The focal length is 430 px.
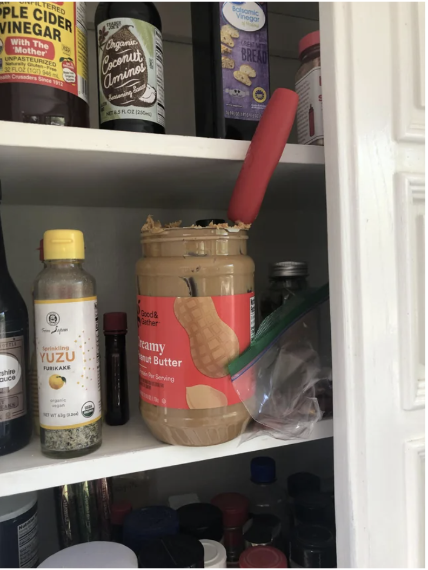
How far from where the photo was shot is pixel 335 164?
459mm

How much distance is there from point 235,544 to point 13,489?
39 cm

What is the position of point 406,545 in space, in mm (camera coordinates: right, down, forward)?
(212, 287, 471)

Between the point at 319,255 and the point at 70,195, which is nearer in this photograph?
the point at 70,195

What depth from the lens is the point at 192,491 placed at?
0.79 m

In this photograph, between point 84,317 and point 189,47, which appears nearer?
point 84,317

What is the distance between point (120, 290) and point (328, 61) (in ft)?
1.53

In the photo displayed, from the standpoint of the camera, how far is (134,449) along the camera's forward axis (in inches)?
18.1

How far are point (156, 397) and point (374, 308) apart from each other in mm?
253

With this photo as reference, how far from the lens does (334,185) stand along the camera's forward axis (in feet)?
1.51

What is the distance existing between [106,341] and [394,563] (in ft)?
1.41

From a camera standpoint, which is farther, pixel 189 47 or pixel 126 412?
pixel 189 47

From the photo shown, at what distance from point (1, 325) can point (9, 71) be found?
0.84 ft

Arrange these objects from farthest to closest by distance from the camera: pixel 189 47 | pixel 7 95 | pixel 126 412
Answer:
pixel 189 47
pixel 126 412
pixel 7 95

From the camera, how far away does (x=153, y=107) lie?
0.48m

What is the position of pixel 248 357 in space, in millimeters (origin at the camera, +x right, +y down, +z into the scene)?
(39, 81, 474)

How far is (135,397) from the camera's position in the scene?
722 mm

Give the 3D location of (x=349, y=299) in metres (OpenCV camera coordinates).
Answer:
(0.14, 0.02, 0.46)

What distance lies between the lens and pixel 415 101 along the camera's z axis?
1.58ft

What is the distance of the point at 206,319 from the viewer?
45 cm

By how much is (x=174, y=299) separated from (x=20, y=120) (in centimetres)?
23

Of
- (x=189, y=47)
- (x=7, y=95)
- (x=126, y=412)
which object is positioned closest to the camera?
(x=7, y=95)

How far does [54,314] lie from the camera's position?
0.43 meters
